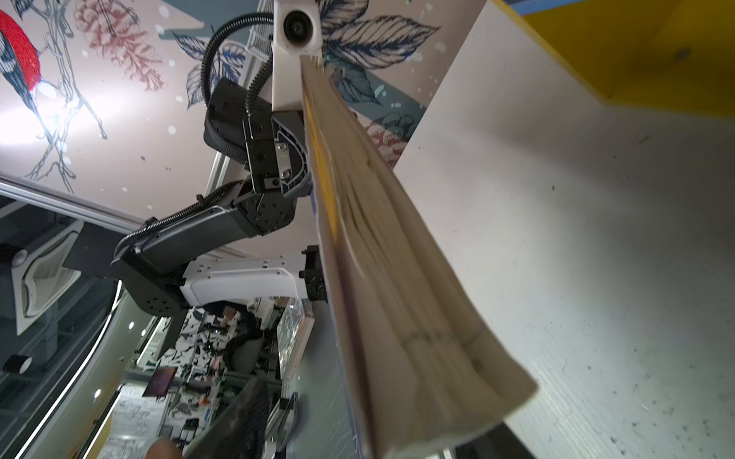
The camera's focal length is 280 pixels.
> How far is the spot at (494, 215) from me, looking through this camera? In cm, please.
35.0 cm
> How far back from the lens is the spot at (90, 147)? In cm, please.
60.8 cm
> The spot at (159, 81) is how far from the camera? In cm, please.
57.6 cm
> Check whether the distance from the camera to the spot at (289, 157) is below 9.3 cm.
no
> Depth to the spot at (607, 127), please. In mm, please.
265 mm
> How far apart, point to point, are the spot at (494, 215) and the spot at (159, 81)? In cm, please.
69.4 cm
